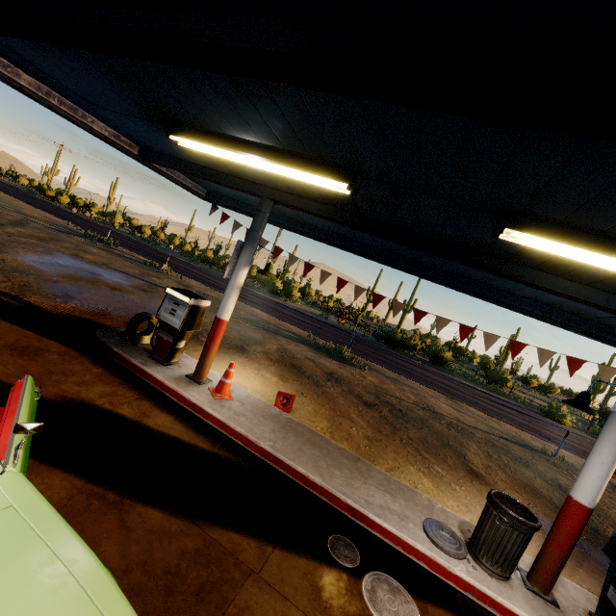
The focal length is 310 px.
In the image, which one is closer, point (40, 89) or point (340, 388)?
point (40, 89)

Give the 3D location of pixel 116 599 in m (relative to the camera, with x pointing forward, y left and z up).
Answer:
(1.66, 1.03, -1.57)

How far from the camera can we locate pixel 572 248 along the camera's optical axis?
9.32 ft

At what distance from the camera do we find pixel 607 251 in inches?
109

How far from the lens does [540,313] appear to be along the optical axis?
634 cm

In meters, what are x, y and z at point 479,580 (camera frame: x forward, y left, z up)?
(3.97, -2.21, -3.52)

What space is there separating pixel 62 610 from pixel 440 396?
48.1ft

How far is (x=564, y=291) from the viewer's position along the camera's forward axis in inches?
167

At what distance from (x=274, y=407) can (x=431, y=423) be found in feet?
18.9

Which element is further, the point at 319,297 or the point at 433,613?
the point at 319,297

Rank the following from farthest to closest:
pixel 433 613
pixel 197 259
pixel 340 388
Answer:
1. pixel 197 259
2. pixel 340 388
3. pixel 433 613

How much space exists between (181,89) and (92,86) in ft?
6.89

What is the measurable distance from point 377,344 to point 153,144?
2168 centimetres

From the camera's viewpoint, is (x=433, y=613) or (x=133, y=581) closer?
(x=133, y=581)

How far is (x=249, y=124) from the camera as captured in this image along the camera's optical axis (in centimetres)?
349

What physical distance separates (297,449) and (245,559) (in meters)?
2.14

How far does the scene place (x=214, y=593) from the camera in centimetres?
278

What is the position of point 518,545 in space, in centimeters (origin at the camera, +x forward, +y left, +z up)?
(405, -277, -312)

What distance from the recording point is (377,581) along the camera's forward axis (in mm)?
3588

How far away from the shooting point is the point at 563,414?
20.3 metres

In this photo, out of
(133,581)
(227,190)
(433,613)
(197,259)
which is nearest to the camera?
(133,581)

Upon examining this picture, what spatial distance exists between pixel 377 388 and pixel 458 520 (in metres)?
6.29

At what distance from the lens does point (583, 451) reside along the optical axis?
13695 mm
